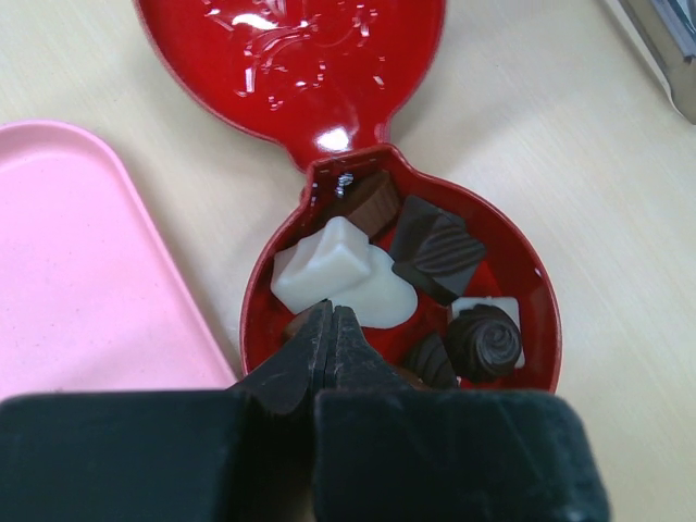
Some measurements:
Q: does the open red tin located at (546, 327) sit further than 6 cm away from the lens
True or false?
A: True
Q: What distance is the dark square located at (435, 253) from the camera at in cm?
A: 14.8 cm
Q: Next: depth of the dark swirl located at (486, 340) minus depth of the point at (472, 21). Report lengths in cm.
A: -6.3 cm
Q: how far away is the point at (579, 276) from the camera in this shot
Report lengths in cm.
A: 19.1 cm
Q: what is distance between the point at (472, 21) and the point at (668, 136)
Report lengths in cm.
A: 11.4 cm
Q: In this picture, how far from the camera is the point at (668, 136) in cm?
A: 21.1 cm
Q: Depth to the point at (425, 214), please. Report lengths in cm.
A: 15.3 cm
